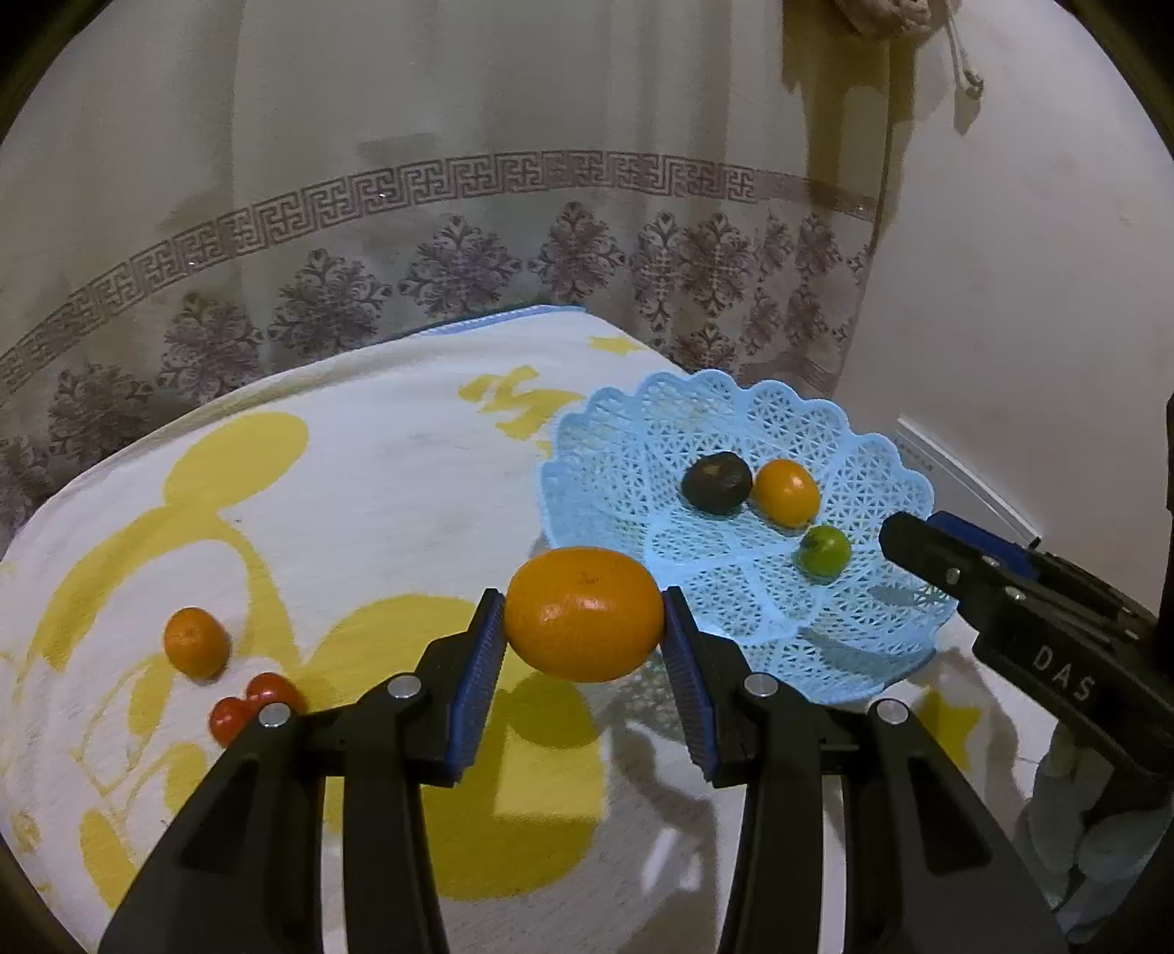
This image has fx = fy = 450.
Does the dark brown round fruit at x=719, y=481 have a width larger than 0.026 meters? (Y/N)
Y.

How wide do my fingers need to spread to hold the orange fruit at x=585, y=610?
0.040 meters.

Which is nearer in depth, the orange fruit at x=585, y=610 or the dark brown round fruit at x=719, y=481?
The orange fruit.

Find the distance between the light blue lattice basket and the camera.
0.184 meters.

